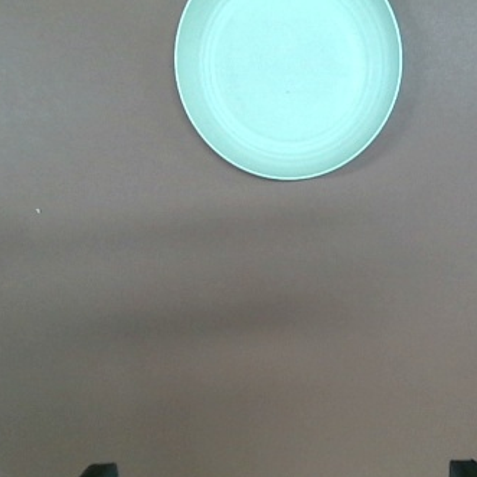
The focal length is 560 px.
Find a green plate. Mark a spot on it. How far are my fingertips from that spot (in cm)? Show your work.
Where the fingertips would meet: at (285, 470), depth ≈ 16.4 cm
Green plate: at (287, 56), depth ≈ 56.0 cm
Forward = object depth - fingertip depth = 56.0 - 16.4 = 39.6 cm
Right of the fingertips ≈ -2.4 cm
Down from the fingertips ≈ -27.2 cm
Straight-line distance = √(forward² + right² + down²) = √(39.6² + (-2.4)² + (-27.2)²) = 48.1 cm
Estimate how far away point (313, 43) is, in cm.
55.6
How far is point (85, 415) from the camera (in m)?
0.689
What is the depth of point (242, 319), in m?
0.641
